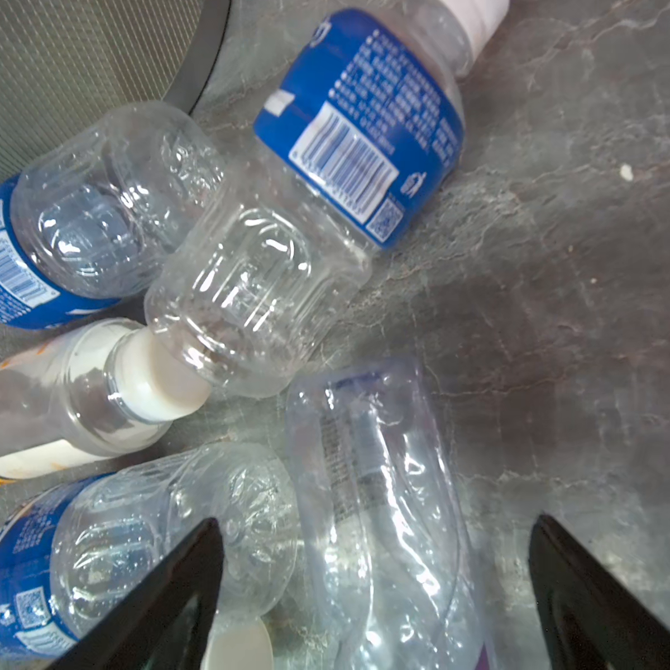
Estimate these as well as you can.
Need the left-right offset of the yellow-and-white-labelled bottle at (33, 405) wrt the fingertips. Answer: Around 13.7 centimetres left.
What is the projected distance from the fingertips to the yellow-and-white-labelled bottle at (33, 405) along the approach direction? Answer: 6.4 centimetres or so.
